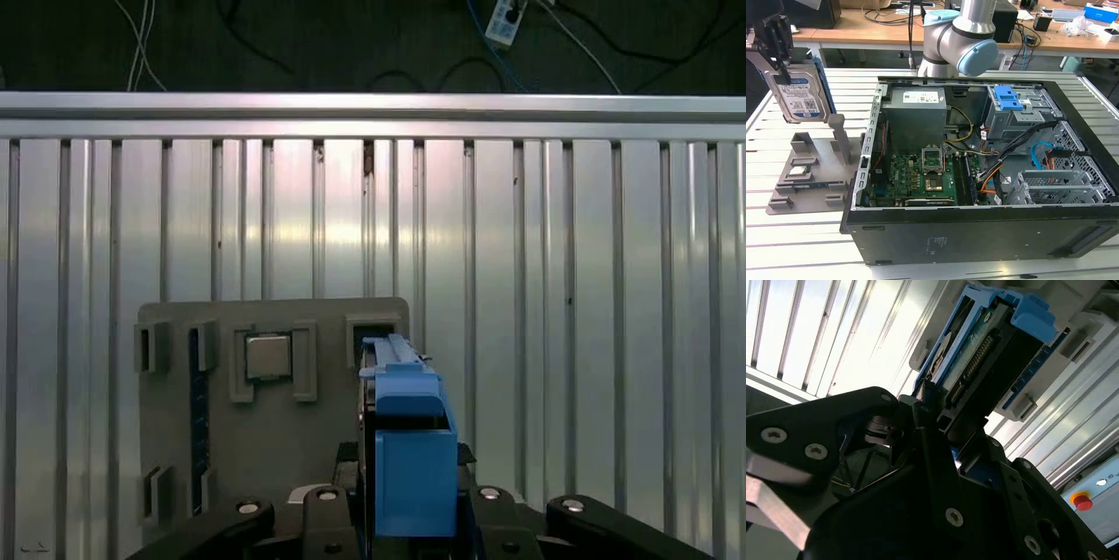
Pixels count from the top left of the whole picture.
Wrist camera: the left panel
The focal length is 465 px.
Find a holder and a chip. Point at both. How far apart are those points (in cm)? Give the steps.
Holder: pixel (303, 467), depth: about 35.2 cm
Chip: pixel (267, 356), depth: about 34.4 cm
Gap across the image: about 9.0 cm
Depth gap = 35.2 - 34.4 = 0.8 cm
Total distance = sqrt(gap across the image^2 + depth gap^2) = sqrt(9.0^2 + 0.8^2) = 9.0 cm
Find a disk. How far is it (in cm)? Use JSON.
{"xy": [408, 455], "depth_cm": 11.8}
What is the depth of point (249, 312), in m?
0.354
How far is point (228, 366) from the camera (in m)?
0.352
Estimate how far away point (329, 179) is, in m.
0.367
